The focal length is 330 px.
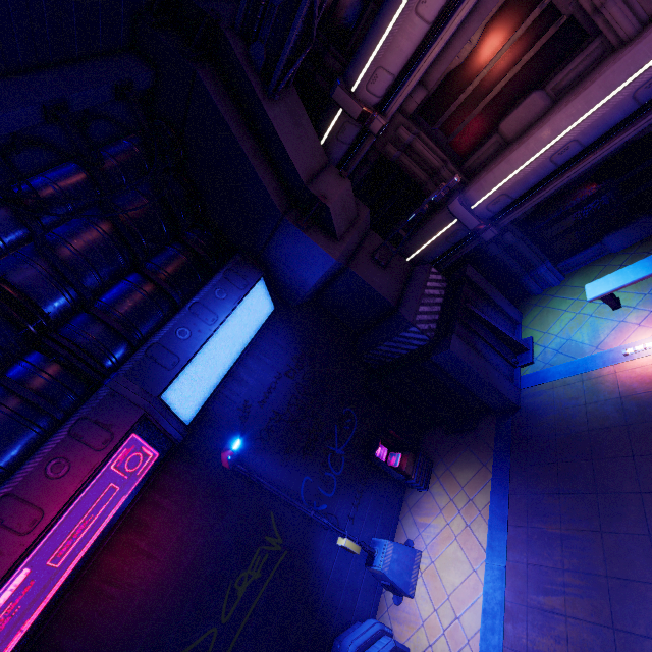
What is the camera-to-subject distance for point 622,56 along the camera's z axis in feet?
22.0

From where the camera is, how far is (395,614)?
26.9 feet

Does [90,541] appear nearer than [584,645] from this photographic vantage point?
No

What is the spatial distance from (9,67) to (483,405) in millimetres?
12698

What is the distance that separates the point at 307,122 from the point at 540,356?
30.6 feet

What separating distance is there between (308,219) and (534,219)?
7396 mm

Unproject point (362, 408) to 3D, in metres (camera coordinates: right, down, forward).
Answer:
(1.24, 2.80, 11.14)

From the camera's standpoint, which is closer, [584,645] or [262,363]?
[584,645]

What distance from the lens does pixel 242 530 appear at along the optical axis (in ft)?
25.9

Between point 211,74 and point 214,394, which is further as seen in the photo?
point 214,394

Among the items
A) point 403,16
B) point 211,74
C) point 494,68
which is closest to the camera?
point 211,74

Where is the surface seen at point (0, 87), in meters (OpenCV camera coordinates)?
(-5.08, -3.73, 5.09)

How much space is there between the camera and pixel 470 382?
918 centimetres

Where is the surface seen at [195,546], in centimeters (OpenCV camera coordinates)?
(-293, 493, 729)

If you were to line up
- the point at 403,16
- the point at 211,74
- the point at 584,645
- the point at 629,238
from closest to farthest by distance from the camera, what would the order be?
the point at 584,645 → the point at 211,74 → the point at 403,16 → the point at 629,238

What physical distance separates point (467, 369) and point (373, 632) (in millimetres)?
6508

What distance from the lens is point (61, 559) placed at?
19.2 feet

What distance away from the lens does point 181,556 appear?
23.3ft

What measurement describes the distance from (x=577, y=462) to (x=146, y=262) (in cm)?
1118

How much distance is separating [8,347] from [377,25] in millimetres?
10433

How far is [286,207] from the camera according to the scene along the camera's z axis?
852 centimetres

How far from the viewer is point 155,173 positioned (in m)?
7.69

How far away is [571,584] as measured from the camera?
19.2ft
